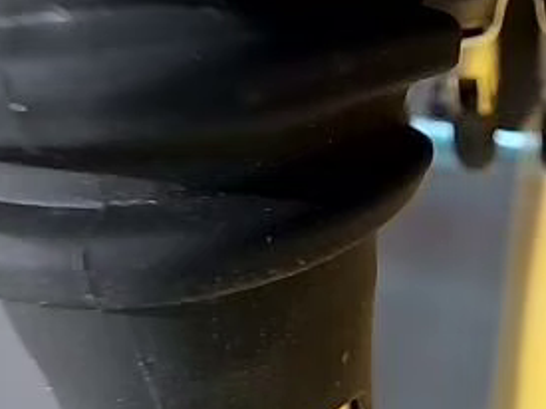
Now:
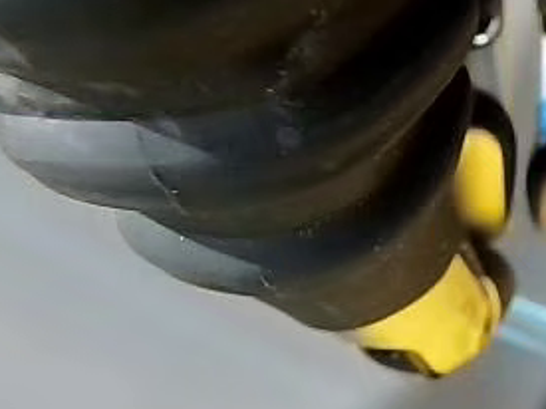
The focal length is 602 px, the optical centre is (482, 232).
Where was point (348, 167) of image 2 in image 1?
on the gripper
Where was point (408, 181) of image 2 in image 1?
on the gripper
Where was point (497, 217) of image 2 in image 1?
moved
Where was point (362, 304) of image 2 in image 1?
on the gripper
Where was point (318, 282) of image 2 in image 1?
on the gripper
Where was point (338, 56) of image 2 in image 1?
on the gripper
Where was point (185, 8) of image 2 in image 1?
on the gripper
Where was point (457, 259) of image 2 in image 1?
on the gripper
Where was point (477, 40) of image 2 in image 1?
on the gripper
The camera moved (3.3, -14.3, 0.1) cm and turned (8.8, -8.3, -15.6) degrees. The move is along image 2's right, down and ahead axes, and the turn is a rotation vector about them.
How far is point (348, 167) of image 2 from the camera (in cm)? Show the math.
Same point in image 1: it moves with the camera, so can't triangulate
Depth: about 6.1 cm
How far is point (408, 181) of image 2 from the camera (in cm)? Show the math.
Same point in image 1: it moves with the camera, so can't triangulate
Depth: about 7.2 cm
